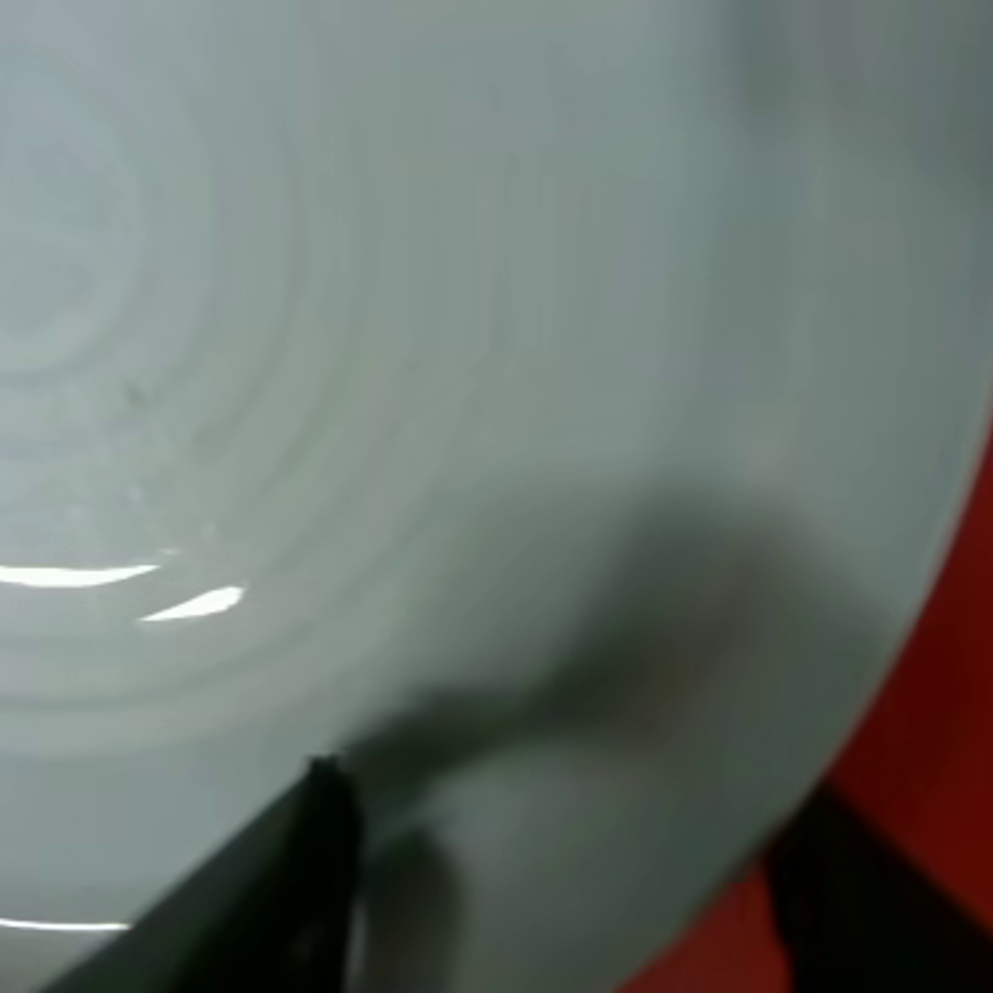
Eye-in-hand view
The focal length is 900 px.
Operator: Is the gripper going to be short of the plate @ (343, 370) even after moving 40 millimeters in the direction it points?
A. Yes
B. No
Robot: B
Operator: how much to nudge the hand left or right for the plate
A. left by 24 millimeters
B. right by 24 millimeters
Robot: A
